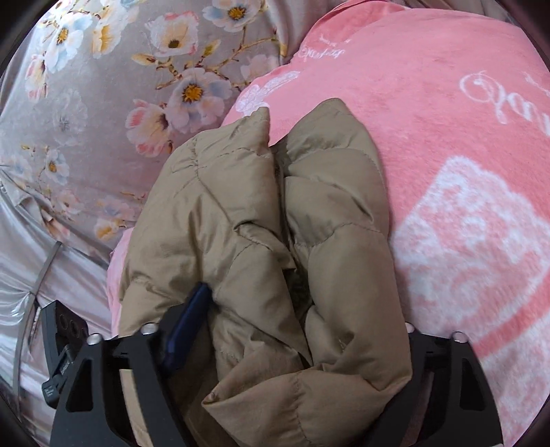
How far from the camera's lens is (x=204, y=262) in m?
0.107

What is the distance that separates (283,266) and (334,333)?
4.0 centimetres

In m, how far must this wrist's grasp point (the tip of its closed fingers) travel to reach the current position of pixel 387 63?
0.278

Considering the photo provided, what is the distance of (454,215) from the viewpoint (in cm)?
7.4

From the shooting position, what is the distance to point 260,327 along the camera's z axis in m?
0.085

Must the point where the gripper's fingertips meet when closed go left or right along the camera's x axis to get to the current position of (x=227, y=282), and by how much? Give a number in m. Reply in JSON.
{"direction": "left", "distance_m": 0.024}

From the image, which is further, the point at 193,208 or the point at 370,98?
the point at 370,98

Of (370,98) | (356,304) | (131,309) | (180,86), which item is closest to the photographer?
(356,304)

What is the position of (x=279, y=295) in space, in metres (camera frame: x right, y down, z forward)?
(0.001, 0.029, 0.092)

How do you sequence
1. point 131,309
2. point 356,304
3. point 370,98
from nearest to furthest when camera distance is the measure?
point 356,304 < point 131,309 < point 370,98

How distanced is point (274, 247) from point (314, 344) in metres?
0.048

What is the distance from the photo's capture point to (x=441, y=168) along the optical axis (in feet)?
0.285

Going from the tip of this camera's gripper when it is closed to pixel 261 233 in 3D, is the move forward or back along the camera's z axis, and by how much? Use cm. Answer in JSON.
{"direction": "back", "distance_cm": 2.4}

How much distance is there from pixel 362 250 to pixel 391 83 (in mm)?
187

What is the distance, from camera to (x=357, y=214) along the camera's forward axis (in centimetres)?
9.6

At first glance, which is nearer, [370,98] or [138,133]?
[370,98]

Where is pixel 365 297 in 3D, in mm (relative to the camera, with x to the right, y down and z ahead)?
(32, 24, 71)

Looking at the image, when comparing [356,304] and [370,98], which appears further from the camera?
[370,98]

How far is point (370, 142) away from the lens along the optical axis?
12.0 cm

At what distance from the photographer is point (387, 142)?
124 millimetres

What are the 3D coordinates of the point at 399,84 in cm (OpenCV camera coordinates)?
(11.6, -13.9, 14.1)

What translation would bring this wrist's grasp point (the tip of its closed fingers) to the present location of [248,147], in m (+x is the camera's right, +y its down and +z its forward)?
(-0.019, -0.091, 0.002)

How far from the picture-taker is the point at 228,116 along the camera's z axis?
62.0cm

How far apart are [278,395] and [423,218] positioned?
0.098m

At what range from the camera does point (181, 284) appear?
0.102m

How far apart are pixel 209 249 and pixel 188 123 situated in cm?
65.8

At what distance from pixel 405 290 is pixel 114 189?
0.942 meters
